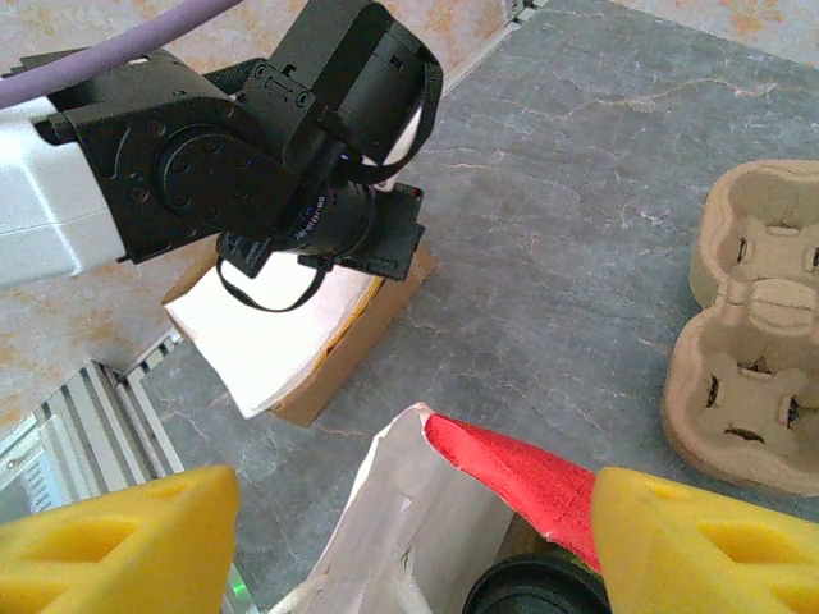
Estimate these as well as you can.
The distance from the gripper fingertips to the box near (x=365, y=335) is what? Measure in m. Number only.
0.378
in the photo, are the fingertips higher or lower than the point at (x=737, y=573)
higher
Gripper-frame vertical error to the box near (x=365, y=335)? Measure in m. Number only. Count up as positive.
-0.160
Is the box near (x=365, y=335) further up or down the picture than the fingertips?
up
